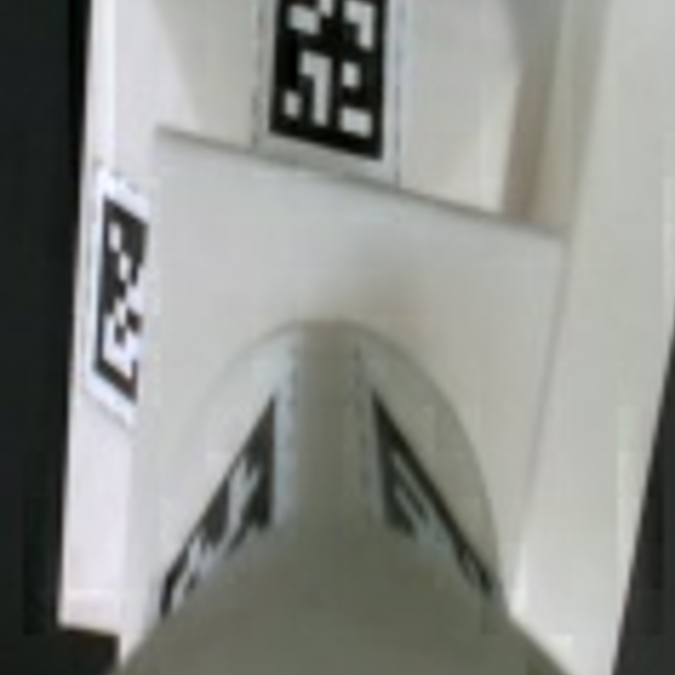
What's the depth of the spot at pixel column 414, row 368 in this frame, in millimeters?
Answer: 121 millimeters
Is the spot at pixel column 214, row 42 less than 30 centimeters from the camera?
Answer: yes
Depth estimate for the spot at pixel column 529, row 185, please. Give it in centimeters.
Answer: 17.8 centimeters
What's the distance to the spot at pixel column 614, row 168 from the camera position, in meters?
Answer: 0.158 meters
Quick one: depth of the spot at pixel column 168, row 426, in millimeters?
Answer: 124 millimeters
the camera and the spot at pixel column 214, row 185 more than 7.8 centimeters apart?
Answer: yes
